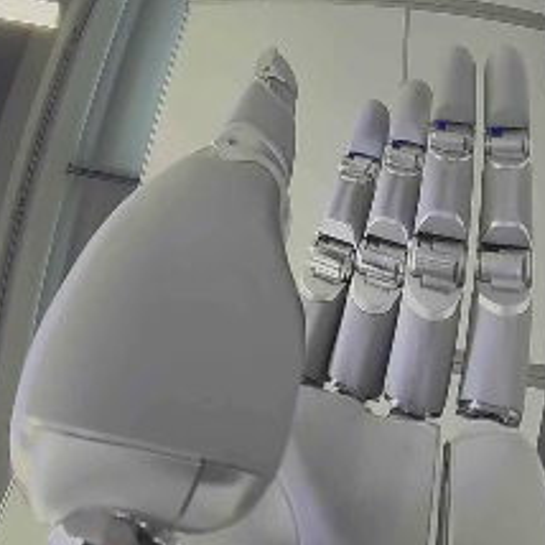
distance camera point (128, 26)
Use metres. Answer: approximately 1.728 metres
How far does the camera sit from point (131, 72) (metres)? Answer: approximately 1.711 metres
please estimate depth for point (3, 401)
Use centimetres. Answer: approximately 165.3 centimetres
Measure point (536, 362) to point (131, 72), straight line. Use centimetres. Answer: approximately 208.7 centimetres
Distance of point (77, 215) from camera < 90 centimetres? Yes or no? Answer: no
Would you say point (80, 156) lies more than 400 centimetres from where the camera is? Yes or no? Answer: no
